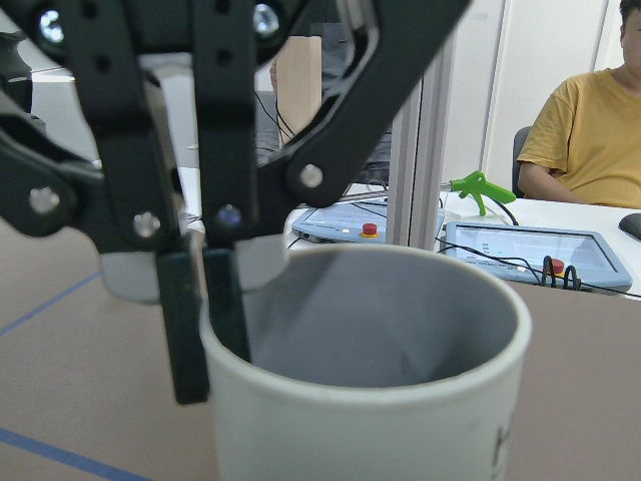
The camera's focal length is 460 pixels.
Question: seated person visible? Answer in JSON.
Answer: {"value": true}

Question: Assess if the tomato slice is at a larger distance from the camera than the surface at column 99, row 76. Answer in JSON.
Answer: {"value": null}

